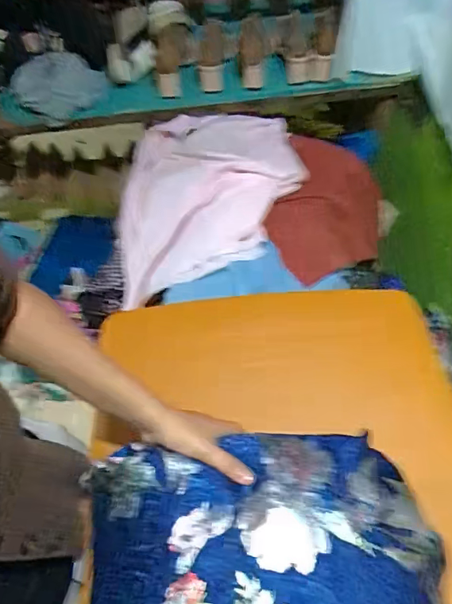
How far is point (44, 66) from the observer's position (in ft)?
3.59

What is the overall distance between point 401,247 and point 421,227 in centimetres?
7.6

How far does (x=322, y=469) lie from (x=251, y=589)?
5.09 inches

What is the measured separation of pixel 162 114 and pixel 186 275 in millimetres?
473

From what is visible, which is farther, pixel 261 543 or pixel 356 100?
pixel 356 100

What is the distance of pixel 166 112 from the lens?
1.13 meters

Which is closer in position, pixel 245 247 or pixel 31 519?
pixel 31 519

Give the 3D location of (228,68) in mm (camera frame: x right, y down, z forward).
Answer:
(6, -550, 1083)

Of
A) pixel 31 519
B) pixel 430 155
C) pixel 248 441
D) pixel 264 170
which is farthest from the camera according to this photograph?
pixel 430 155

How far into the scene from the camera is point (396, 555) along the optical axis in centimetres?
40.8

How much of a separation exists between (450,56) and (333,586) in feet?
3.68

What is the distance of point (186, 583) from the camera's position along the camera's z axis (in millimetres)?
392

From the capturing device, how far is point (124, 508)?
438 millimetres

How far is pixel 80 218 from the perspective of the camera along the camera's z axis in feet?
5.33

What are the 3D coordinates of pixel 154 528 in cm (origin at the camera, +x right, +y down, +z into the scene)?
(-6.5, 20.5, 41.7)

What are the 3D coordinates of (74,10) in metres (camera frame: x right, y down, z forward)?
(-0.342, -0.656, 1.034)

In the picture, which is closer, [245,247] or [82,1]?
[245,247]

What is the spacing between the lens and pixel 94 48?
107.7cm

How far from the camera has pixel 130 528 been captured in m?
0.42

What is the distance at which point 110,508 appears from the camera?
44.5 centimetres

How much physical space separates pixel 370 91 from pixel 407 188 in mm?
253

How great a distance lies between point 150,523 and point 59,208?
1.42m

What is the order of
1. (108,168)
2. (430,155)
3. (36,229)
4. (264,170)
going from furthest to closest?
(36,229) → (108,168) → (430,155) → (264,170)
